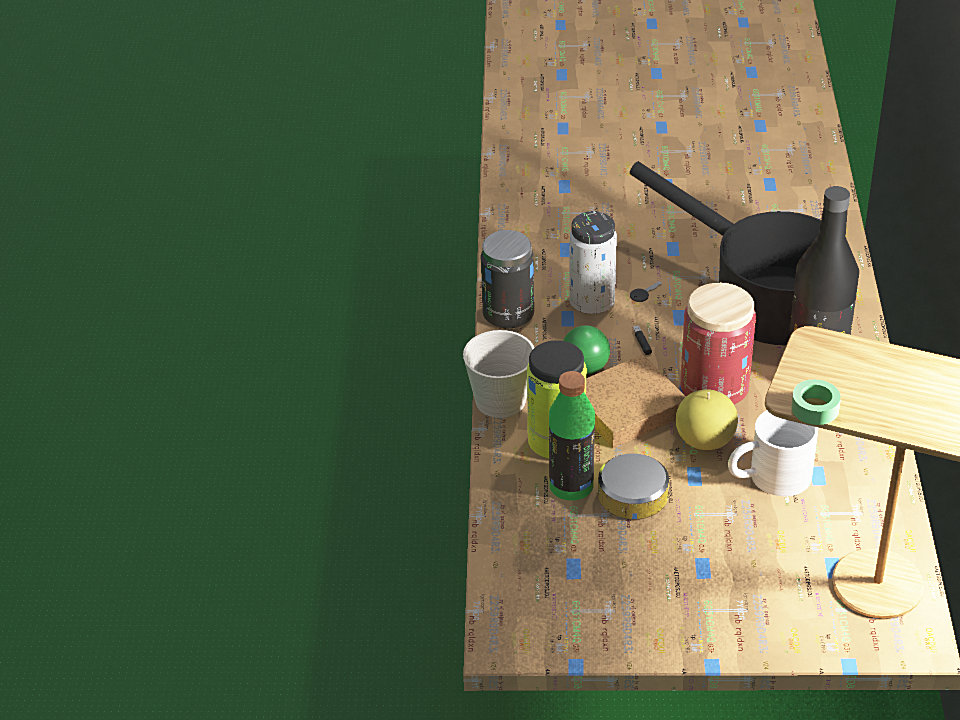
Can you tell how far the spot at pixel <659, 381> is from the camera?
~2.35m
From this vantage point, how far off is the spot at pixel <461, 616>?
~3.20m
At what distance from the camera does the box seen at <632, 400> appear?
~2.33m
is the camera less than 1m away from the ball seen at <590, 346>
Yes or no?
no
